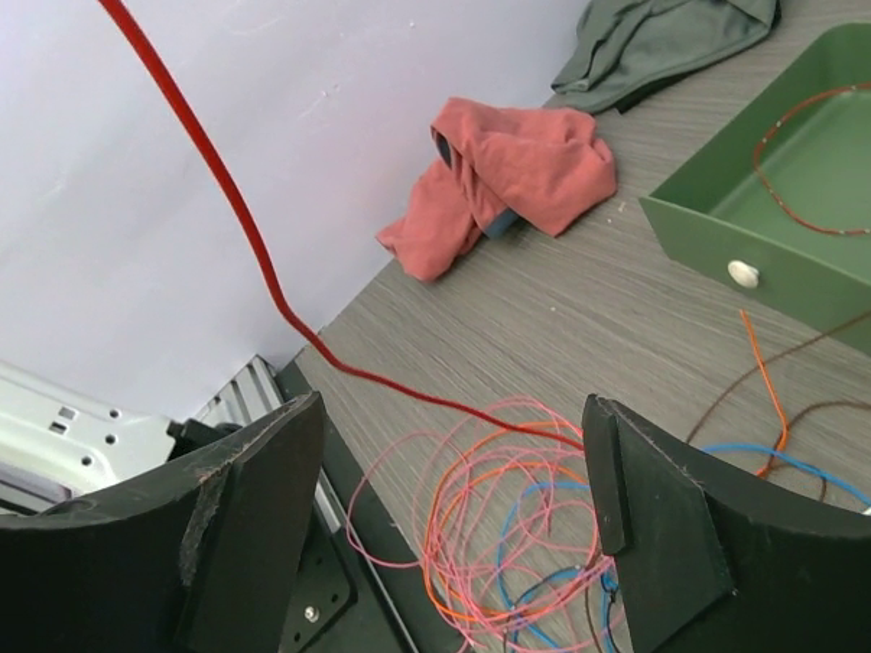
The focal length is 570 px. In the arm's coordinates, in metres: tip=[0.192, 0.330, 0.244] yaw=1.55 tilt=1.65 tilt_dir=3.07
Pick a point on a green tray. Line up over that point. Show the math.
Green tray: pixel (845, 162)
Spot straight below the gripper: (698, 650)
Error right in the image ≈ 0.194 m
Error up in the image ≈ 0.288 m
Image right, in the arm's axes = (cos(yaw), sin(yaw)) = (cos(1.55), sin(1.55)) = (0.021, 1.000)
Image up, in the arm's axes = (-sin(yaw), cos(yaw)) = (-1.000, 0.021)
Move = error right · image right + error up · image up = 0.194 · (0.021, 1.000) + 0.288 · (-1.000, 0.021) = (-0.284, 0.200) m
Goal = tip + move = (0.192, 0.330) + (-0.284, 0.200) = (-0.092, 0.530) m
Distance to move = √((-0.284)² + 0.200²) = 0.347 m
Already lined up (within 0.02 m)? 0.347 ≥ 0.02, so no
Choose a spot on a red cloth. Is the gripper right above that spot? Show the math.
Red cloth: pixel (538, 162)
Spot straight below the gripper: (698, 650)
Error right in the image ≈ -0.011 m
Error up in the image ≈ 0.397 m
Image right, in the arm's axes = (cos(yaw), sin(yaw)) = (cos(1.55), sin(1.55)) = (0.021, 1.000)
Image up, in the arm's axes = (-sin(yaw), cos(yaw)) = (-1.000, 0.021)
Move = error right · image right + error up · image up = -0.011 · (0.021, 1.000) + 0.397 · (-1.000, 0.021) = (-0.397, -0.003) m
Goal = tip + move = (0.192, 0.330) + (-0.397, -0.003) = (-0.205, 0.327) m
Distance to move = √((-0.397)² + (-0.003)²) = 0.397 m
Lined up (within 0.02 m)? 0.397 ≥ 0.02, so no
